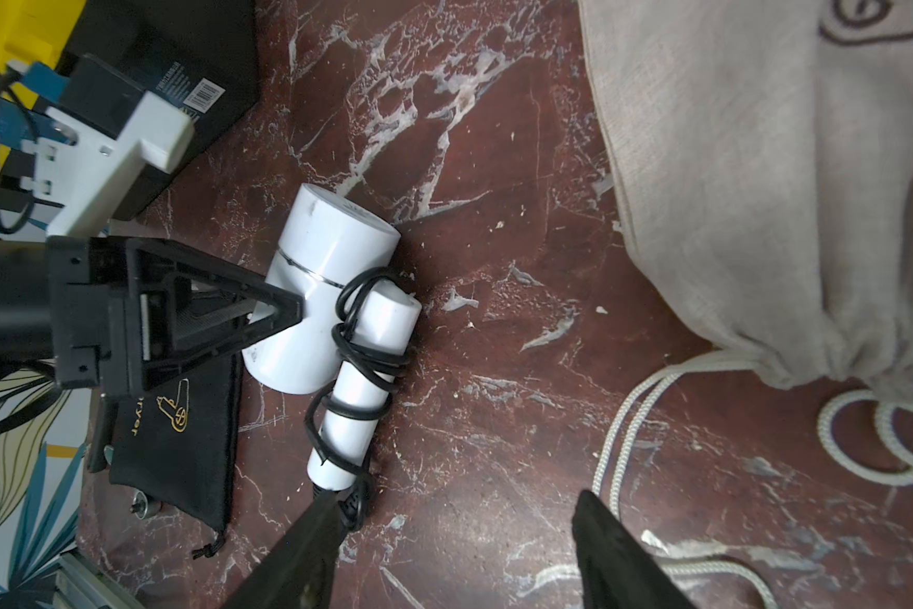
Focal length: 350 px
1. From the wrist camera view, is the beige drawstring pouch located at (772, 189) on the gripper's left side?
(a) Yes
(b) No
b
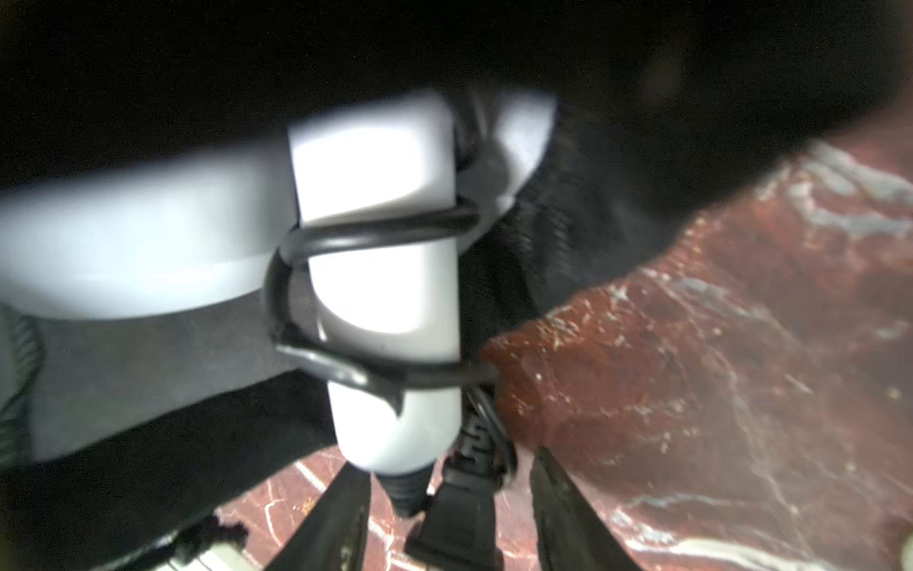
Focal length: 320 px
2. From the wrist camera view, is the white hair dryer located at (374, 276) on the gripper's left side?
(a) Yes
(b) No
a
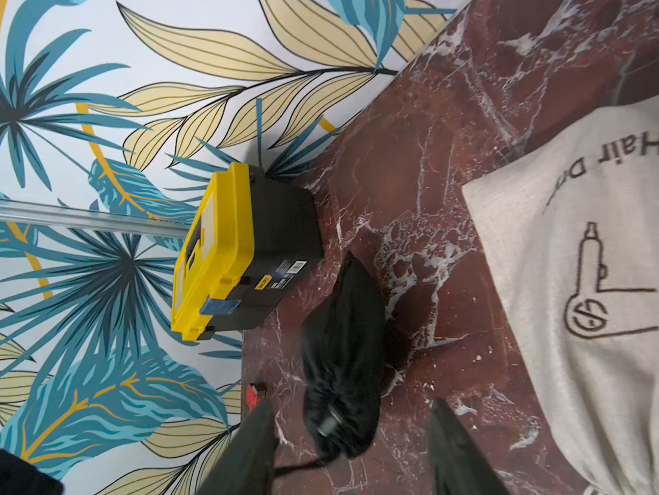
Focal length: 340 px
3. From the wrist camera view, is the yellow-lidded toolbox located at (227, 255) on the gripper's left side?
(a) No
(b) Yes
b
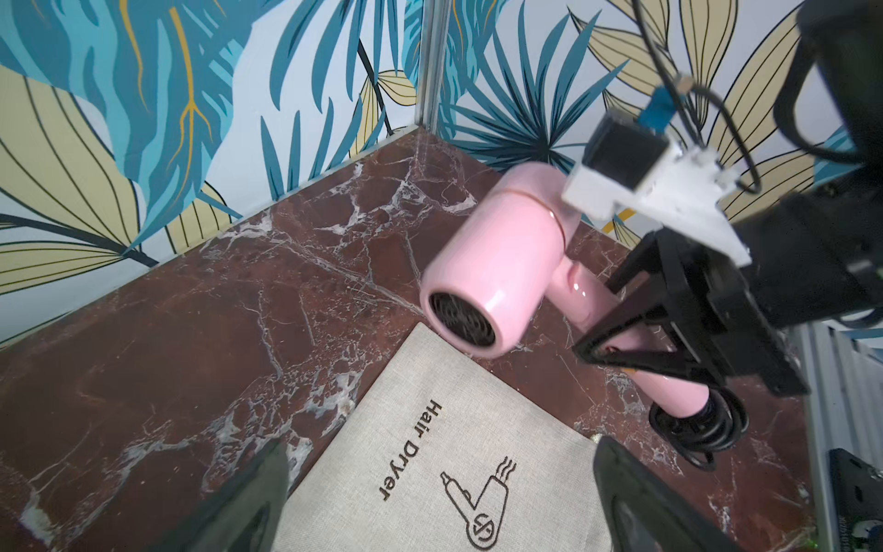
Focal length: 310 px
4. From the wrist camera view, is the beige pouch located at (429, 454) on the gripper's left side?
(a) No
(b) Yes
b
